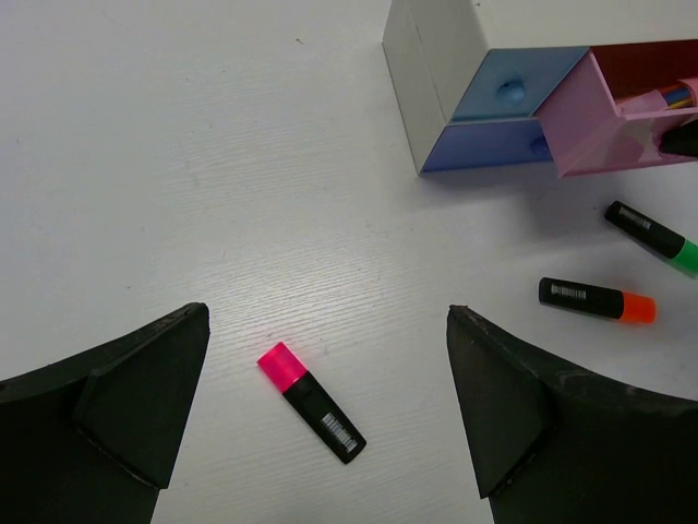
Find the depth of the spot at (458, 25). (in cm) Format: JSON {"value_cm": 30.8}
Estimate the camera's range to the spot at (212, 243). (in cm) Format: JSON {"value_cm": 37.5}
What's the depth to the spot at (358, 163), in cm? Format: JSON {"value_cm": 41.7}
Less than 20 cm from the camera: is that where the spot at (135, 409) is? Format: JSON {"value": true}
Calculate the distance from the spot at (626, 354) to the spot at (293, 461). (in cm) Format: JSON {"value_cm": 31.2}
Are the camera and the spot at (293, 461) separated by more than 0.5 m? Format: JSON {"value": false}
